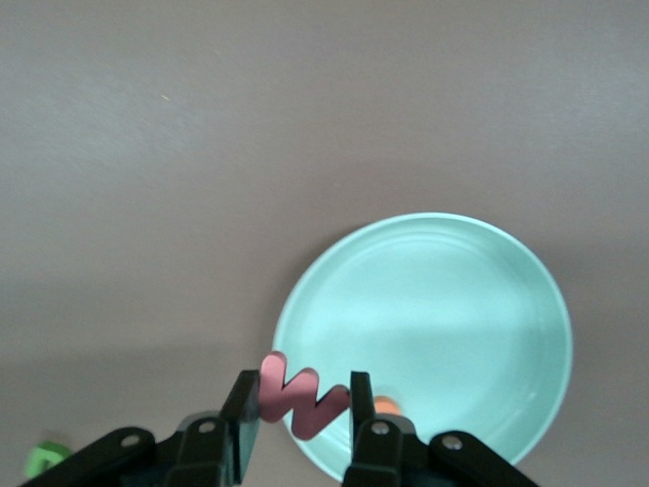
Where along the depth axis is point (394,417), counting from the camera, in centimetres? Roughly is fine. 13 cm
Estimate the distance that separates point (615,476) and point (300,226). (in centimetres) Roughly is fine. 31 cm
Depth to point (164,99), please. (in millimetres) 265 mm
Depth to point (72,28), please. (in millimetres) 258 mm
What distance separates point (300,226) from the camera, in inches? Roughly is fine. 11 in
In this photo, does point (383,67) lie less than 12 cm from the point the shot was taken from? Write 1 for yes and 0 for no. 0
